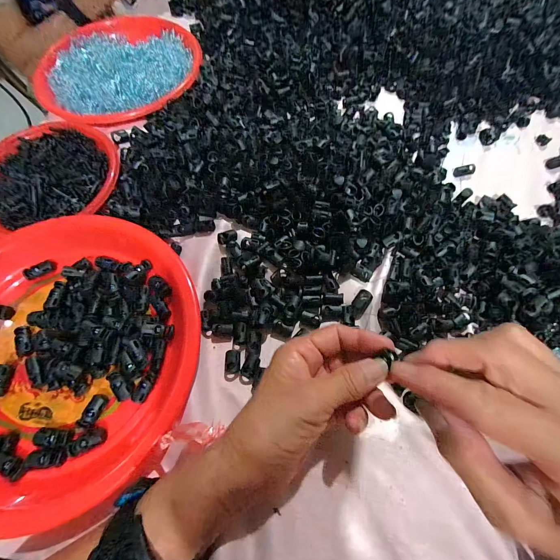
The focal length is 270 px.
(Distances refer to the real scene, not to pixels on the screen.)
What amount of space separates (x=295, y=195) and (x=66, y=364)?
26.7cm

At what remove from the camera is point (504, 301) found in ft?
0.79

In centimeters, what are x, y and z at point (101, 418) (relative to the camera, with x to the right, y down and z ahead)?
(-15.4, 11.9, 22.9)

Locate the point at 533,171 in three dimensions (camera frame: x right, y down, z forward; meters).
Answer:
(0.304, -0.130, 0.320)

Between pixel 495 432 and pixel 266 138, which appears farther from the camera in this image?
pixel 266 138

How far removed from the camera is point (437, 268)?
10.34 inches

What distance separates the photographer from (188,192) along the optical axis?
0.29 meters

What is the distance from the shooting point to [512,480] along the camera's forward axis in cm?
13.3

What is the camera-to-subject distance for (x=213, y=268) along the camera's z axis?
0.28 meters

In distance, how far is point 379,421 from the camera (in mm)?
227

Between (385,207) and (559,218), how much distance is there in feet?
0.64

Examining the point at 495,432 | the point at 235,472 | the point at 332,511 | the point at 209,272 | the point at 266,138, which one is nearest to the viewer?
the point at 495,432

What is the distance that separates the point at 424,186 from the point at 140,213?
0.31 meters

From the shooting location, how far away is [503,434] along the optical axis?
123 millimetres

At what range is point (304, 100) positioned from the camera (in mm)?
355

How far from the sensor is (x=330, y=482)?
211 millimetres

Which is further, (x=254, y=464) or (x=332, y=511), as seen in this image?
(x=332, y=511)

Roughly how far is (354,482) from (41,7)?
86.8cm

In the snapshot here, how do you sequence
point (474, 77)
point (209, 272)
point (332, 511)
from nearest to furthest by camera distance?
1. point (332, 511)
2. point (209, 272)
3. point (474, 77)

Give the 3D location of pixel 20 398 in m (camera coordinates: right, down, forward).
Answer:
(-0.229, 0.105, 0.235)

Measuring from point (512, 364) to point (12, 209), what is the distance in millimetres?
462

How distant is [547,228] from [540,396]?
234 mm

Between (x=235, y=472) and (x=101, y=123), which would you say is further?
(x=101, y=123)
